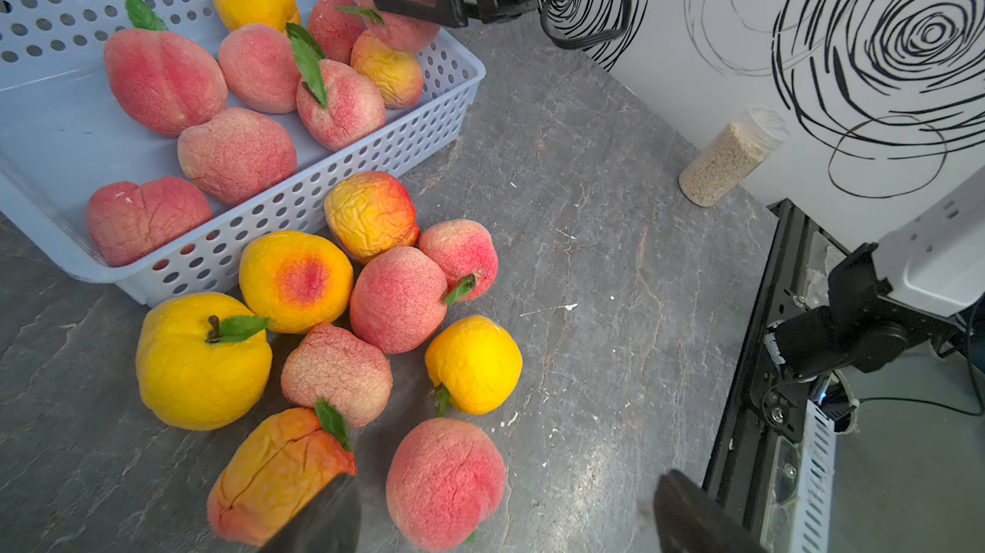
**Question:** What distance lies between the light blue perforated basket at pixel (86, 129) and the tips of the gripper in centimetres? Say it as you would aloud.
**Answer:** Forty-two centimetres.

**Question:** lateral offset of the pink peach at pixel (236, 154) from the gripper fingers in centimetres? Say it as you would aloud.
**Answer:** Left nineteen centimetres.

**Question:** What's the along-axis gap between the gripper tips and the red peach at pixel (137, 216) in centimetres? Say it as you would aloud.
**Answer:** Sixteen centimetres.

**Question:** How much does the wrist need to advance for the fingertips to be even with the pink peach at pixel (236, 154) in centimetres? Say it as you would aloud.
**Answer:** Twenty-one centimetres.

